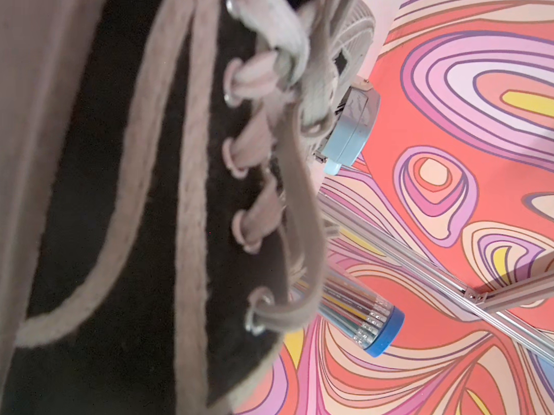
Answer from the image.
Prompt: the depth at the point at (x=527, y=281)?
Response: 82.9cm

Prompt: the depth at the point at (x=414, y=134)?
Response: 69.0cm

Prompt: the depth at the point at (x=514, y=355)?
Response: 89.5cm

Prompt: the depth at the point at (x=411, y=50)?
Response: 57.3cm

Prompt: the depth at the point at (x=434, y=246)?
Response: 89.8cm

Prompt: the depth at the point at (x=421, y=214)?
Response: 83.7cm

